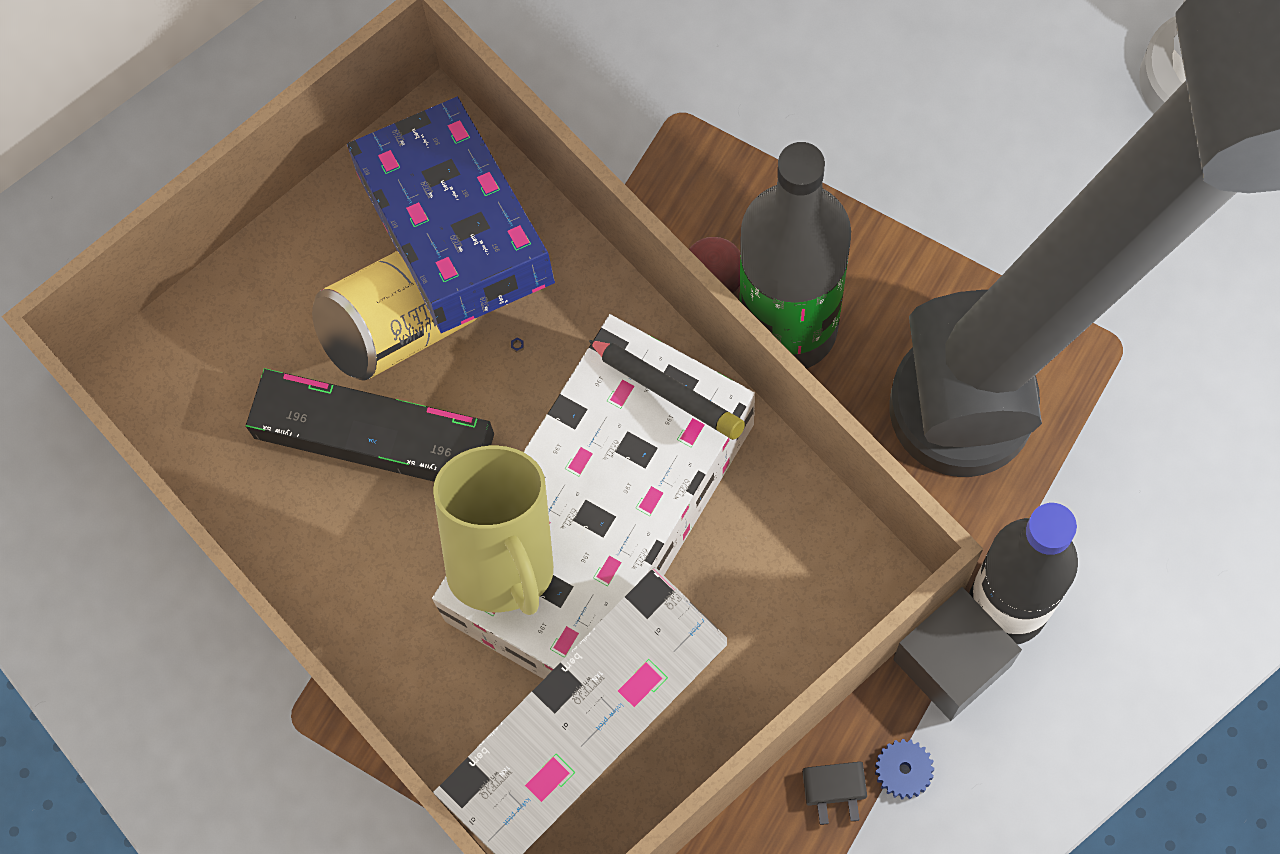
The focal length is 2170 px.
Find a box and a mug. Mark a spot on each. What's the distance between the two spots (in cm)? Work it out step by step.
Box: pixel (451, 214), depth ≈ 159.5 cm
Mug: pixel (497, 551), depth ≈ 145.1 cm
Offset across the image ≈ 24.3 cm
Depth offset = 159.5 - 145.1 = 14.4 cm
Total distance = sqrt(offset across the image^2 + depth offset^2) = sqrt(24.3^2 + 14.4^2) = 28.2 cm
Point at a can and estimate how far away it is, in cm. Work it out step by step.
Position in the image: (374, 319)
Opposite edges: (364, 268), (412, 354)
Apparent size = sqrt((412 - 364)^2 + (354 - 268)^2) = 98 px
Actual size ≈ 7.2 cm
Distance from the camera = focal length * actual size / apparent size = 2170 * 7.2 / 98 = 159.4 cm
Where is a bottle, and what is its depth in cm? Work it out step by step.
Position in the image: (796, 256)
Opposite edges: (741, 246), (847, 261)
Apparent size = sqrt((847 - 741)^2 + (261 - 246)^2) = 107 px
Actual size ≈ 7.3 cm
Distance from the camera = focal length * actual size / apparent size = 2170 * 7.3 / 107 = 148.0 cm
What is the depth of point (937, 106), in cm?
172.6
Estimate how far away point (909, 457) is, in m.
1.639
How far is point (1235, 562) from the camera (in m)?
1.607
